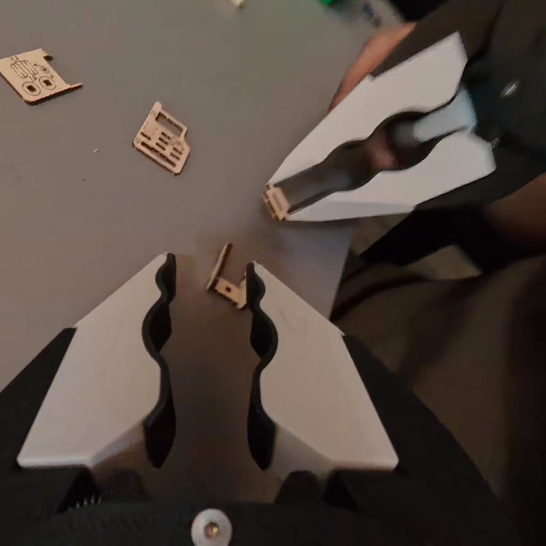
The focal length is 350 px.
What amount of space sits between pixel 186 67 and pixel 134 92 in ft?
0.164

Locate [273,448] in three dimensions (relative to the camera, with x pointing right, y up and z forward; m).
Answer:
(-0.001, -0.036, 0.069)

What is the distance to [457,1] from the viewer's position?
178mm

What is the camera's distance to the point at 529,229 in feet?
1.111

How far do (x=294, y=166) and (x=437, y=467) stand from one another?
0.466 ft

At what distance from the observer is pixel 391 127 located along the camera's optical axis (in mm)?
231

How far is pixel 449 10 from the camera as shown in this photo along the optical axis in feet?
0.583

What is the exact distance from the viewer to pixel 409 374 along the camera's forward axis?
21.8cm

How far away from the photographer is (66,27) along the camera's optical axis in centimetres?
17.5

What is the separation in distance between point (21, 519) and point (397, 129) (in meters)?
0.244

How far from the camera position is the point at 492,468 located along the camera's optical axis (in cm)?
17.7

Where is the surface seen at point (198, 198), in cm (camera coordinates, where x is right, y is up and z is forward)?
(-4.4, 4.1, 19.4)

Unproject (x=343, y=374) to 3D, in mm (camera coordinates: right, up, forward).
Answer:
(16, -25, 84)

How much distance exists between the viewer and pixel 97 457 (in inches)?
2.23

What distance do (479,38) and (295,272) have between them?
137mm

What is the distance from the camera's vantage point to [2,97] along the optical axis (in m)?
0.141
